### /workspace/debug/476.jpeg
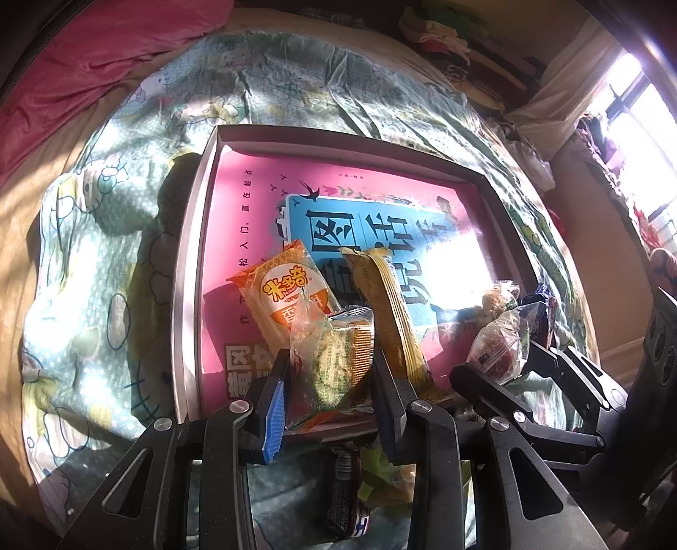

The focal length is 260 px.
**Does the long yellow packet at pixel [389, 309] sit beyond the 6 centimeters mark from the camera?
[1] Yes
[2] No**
1

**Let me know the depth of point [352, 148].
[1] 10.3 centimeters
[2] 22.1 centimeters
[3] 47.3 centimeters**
2

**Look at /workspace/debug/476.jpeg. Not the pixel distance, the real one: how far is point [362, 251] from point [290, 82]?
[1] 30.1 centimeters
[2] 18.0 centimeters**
1

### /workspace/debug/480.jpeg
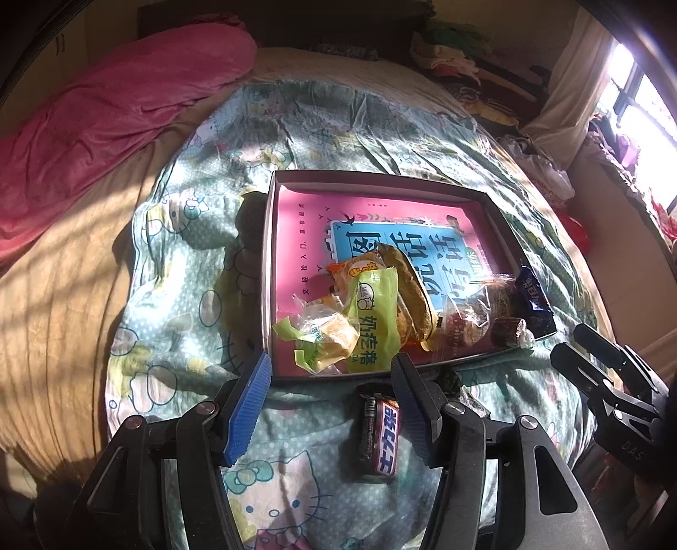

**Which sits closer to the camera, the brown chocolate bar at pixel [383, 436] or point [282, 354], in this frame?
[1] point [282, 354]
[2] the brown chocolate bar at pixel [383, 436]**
2

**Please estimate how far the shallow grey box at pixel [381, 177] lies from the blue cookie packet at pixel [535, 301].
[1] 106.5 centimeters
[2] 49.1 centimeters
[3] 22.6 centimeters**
3

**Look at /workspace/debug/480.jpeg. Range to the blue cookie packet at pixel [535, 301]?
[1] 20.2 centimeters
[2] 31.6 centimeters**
1

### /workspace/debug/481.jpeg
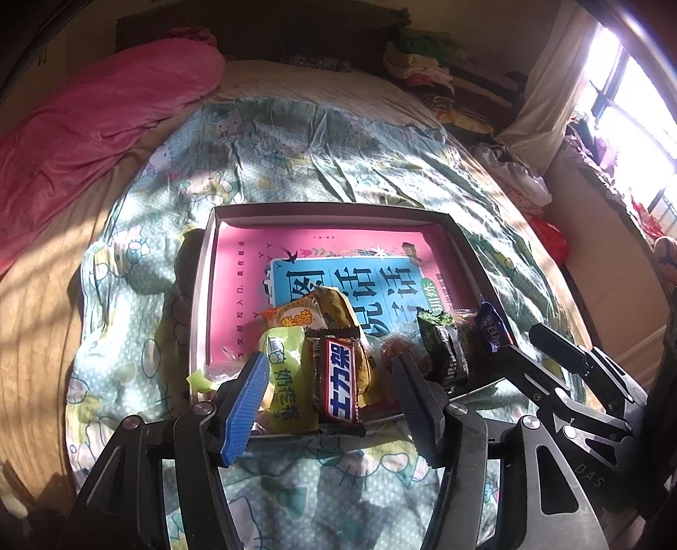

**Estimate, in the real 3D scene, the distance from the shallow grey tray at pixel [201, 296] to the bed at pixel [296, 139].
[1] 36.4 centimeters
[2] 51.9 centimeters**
1

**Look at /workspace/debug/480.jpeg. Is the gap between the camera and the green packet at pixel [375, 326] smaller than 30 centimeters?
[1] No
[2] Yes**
2

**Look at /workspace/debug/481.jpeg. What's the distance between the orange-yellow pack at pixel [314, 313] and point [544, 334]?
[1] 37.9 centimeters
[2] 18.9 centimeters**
2

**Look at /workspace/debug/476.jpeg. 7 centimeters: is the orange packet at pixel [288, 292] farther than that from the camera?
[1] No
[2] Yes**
2

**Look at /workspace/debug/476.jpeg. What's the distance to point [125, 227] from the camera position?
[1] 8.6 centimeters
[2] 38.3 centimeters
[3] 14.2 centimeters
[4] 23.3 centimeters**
3

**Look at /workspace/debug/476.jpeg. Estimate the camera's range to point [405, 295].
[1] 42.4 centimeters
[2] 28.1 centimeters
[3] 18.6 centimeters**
3

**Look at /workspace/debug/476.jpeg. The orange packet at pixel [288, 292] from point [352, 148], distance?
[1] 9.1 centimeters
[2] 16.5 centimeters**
2

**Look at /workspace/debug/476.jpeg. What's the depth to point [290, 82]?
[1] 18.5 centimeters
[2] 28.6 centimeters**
2

